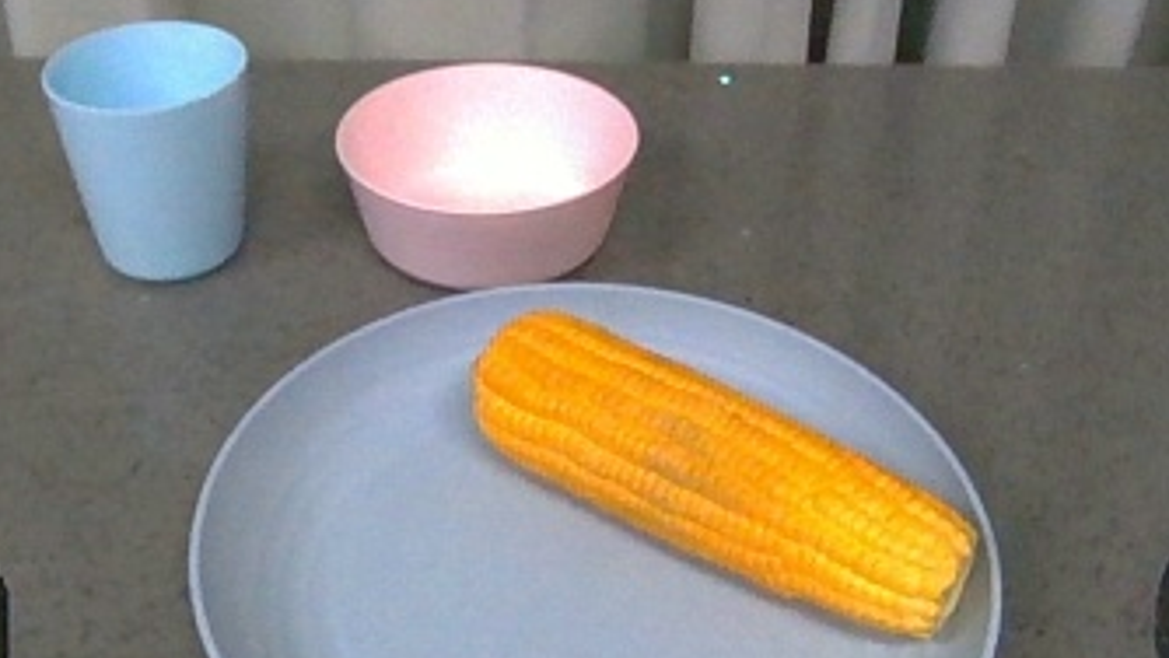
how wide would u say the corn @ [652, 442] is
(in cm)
4.6 centimetres
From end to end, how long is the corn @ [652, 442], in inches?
6.1 inches
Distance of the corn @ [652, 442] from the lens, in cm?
40.0 centimetres
